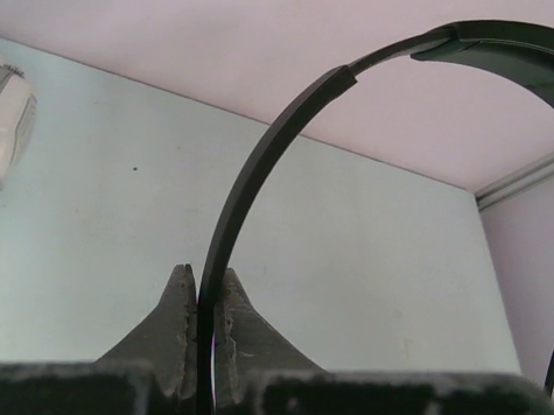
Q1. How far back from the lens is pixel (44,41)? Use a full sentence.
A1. Seen from the camera, pixel (44,41) lies at a depth of 59.6 centimeters.

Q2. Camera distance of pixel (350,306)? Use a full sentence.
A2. Seen from the camera, pixel (350,306) lies at a depth of 70.1 centimeters.

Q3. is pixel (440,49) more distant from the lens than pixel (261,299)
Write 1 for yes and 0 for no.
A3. 0

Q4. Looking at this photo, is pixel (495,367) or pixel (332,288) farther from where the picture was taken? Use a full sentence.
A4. Of pixel (495,367) and pixel (332,288), the one sitting further away is pixel (495,367).

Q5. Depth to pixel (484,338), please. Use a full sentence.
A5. In this image, the depth of pixel (484,338) is roughly 82.7 centimeters.

